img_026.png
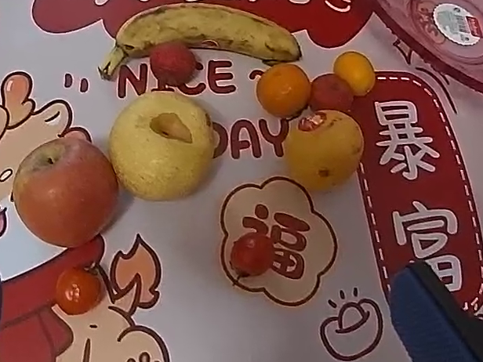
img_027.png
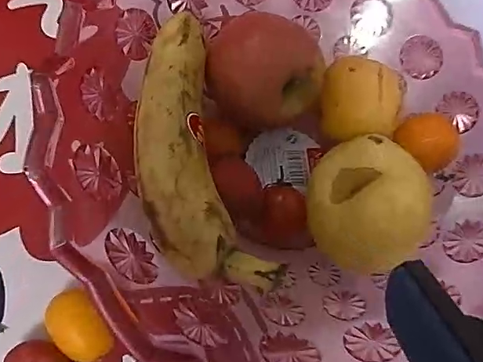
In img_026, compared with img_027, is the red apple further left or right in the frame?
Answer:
Left
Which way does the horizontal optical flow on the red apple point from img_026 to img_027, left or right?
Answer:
Right
